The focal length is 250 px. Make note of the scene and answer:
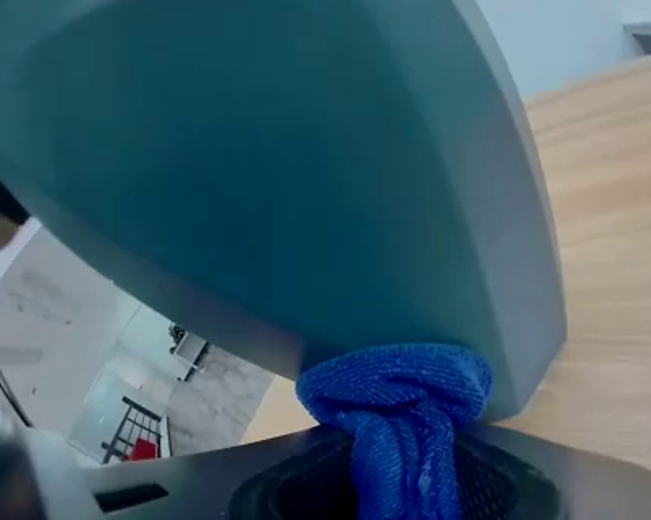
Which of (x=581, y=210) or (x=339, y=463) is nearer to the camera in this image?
(x=339, y=463)

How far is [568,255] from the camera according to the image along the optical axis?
0.147 metres

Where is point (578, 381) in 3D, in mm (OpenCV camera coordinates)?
(157, 76, 92)

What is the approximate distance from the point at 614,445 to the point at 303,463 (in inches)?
6.57

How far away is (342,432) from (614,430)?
0.514ft

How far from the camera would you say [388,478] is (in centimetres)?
5.9

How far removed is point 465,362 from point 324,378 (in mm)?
54

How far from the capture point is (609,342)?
8.8cm

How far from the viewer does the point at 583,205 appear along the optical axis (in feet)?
0.539

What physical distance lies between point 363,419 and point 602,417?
148 millimetres

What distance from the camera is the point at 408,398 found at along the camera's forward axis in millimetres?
75

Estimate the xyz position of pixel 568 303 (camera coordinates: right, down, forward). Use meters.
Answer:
(0.178, 0.027, 0.125)

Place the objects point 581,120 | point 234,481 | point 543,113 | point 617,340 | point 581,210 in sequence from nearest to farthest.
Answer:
1. point 234,481
2. point 617,340
3. point 581,210
4. point 581,120
5. point 543,113

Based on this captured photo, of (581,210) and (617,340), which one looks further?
(581,210)

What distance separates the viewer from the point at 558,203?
0.192 metres

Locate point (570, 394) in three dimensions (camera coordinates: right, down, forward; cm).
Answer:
(15.0, 8.4, 9.2)

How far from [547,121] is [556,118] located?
2.1 cm

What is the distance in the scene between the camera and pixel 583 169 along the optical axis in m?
0.192

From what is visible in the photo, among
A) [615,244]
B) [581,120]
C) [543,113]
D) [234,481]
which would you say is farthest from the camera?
[543,113]

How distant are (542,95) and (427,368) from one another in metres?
0.804

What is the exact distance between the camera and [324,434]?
0.078 m

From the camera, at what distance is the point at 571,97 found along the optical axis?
0.333 m

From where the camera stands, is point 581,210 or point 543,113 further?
point 543,113
